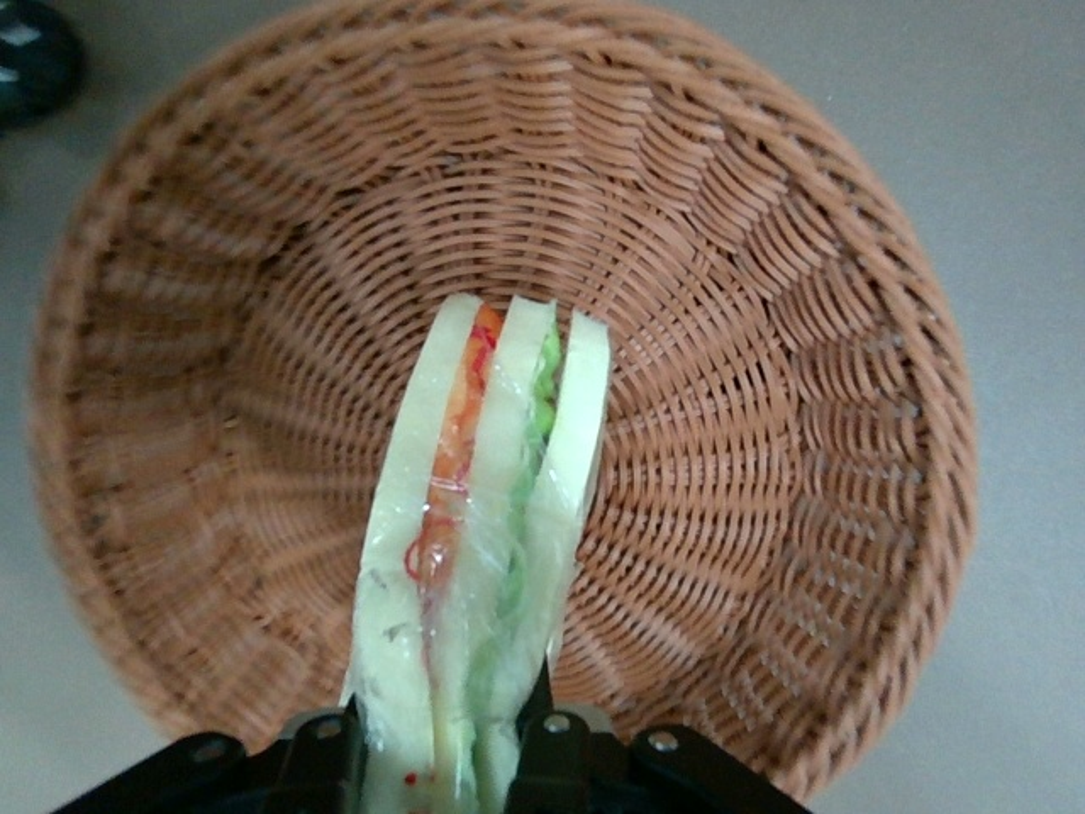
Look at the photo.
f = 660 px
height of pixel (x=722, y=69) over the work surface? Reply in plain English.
Its height is 5.4 cm.
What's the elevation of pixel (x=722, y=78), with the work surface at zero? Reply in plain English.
Its height is 5.3 cm.
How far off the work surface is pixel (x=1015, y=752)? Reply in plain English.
It's 0.0 cm up.
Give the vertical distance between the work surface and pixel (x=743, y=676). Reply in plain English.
It's 2.7 cm up.
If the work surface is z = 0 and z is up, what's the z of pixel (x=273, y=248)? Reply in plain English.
It's 1.5 cm up.
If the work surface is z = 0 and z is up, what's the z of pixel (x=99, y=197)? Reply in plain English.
Its height is 5.5 cm.
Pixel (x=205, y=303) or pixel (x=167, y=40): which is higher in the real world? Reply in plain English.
Pixel (x=205, y=303) is higher.
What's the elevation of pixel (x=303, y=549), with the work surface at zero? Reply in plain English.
It's 1.6 cm up.
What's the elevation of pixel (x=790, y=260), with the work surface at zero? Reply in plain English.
It's 3.5 cm up.
